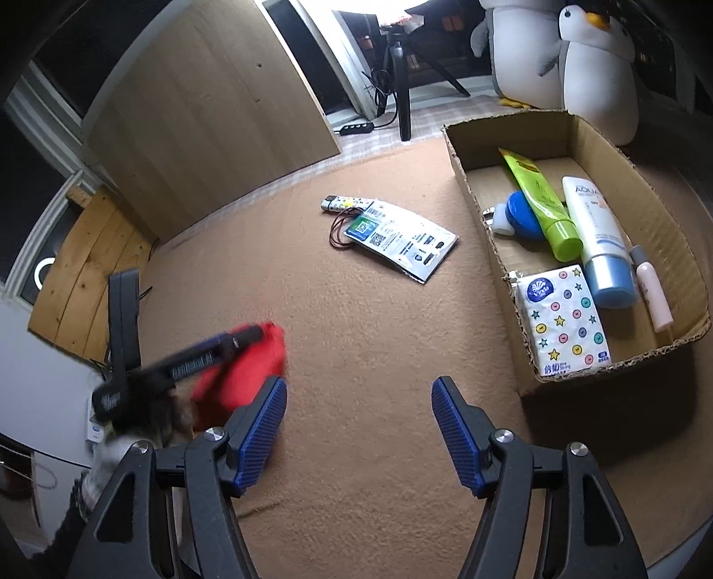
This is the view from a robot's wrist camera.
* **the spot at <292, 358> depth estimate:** 25.0 cm.
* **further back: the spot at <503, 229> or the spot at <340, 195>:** The spot at <340, 195>.
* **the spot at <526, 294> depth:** 15.4 cm.
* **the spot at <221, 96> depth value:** 31.5 cm.
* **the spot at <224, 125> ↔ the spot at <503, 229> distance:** 46.2 cm.
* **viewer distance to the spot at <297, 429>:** 21.4 cm.
